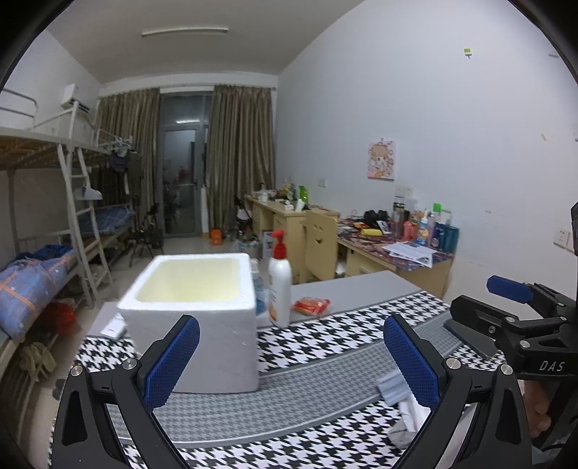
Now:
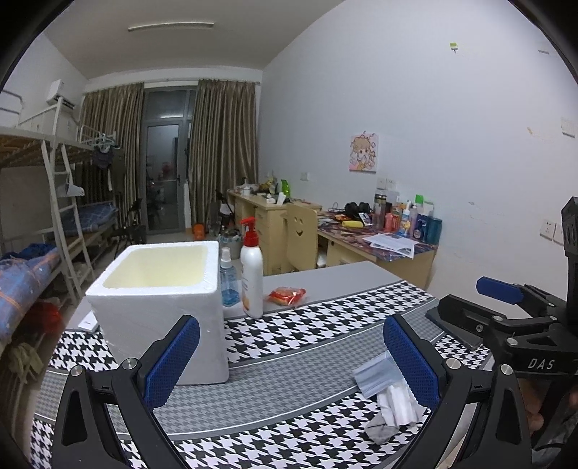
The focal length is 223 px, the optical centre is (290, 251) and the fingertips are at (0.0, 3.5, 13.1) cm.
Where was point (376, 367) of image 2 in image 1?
[400, 376]
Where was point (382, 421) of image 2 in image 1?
[403, 427]
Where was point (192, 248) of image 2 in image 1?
[223, 261]
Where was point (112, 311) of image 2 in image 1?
[143, 325]
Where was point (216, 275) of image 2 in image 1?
[252, 290]
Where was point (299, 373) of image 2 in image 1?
[325, 382]
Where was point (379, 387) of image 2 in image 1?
[401, 395]
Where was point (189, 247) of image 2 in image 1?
[219, 259]
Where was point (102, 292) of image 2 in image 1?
[135, 306]
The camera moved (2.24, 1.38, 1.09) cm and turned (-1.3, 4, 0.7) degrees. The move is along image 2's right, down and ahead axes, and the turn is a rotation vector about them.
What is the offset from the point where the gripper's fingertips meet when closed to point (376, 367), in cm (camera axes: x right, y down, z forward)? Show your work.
Match in image 1: (400, 376)
Lens distortion: too large to triangulate
Estimated depth ≈ 22.8 cm
Right of the camera ≈ 10.5 cm
Down from the camera ≈ 14.0 cm
Offset = (right, down, depth) - fingertips = (10.5, 14.0, 22.8) - (0.0, 3.5, 13.1) = (10.5, 10.5, 9.7) cm
Between the fingers? no
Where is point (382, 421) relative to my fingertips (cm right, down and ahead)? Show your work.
Match in image 1: (403, 427)
Lens distortion: too large to triangulate
Estimated depth ≈ 19.1 cm
Right of the camera ≈ 11.0 cm
Down from the camera ≈ 20.3 cm
Offset = (right, down, depth) - fingertips = (11.0, 20.3, 19.1) - (0.0, 3.5, 13.1) = (11.0, 16.8, 6.0) cm
Between the fingers? no
